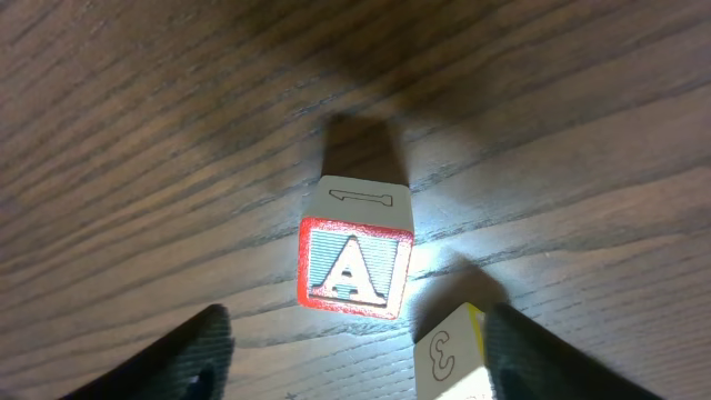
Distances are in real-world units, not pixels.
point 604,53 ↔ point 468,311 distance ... 0.089 m
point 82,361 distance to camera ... 0.169 m
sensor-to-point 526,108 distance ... 0.104 m
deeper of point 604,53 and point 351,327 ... Point 351,327
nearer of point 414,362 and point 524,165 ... Point 524,165
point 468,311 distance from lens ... 0.127 m
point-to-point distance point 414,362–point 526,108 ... 0.098 m
